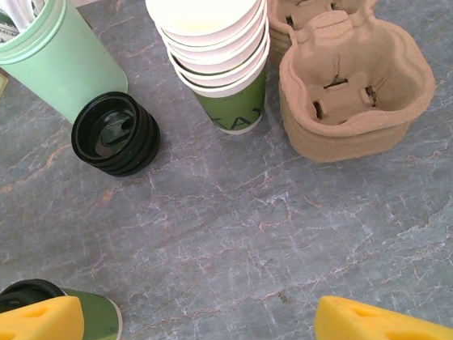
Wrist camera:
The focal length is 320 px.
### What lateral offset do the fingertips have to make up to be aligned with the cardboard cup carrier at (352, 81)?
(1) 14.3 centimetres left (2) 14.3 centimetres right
2

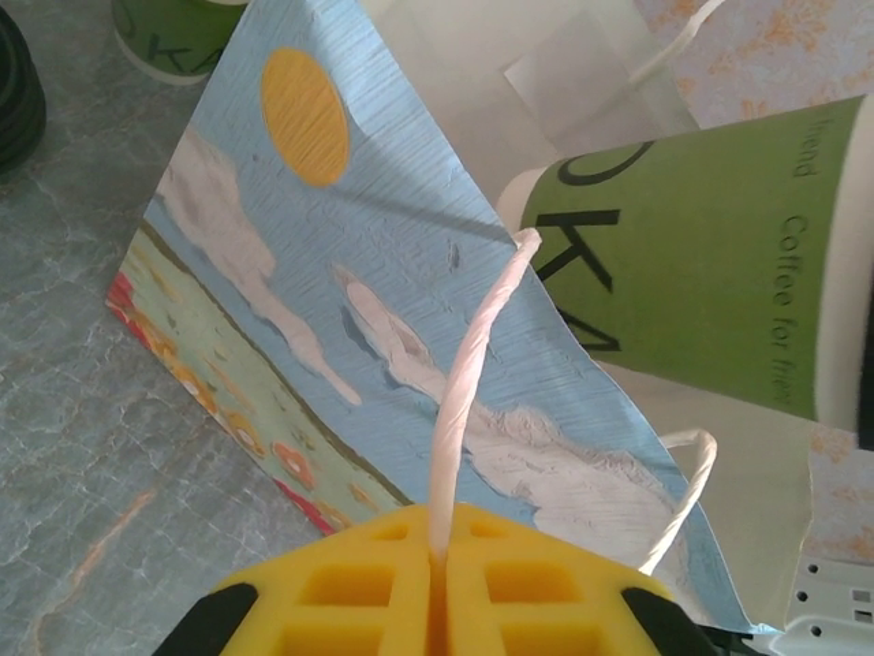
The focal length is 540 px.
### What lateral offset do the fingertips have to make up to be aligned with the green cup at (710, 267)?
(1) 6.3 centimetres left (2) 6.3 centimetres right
2

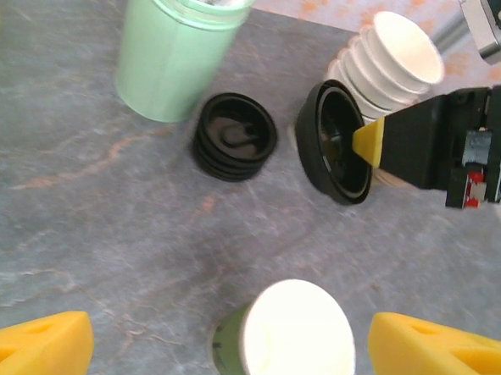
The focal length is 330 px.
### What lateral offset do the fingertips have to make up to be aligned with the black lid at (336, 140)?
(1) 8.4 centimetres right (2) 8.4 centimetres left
1

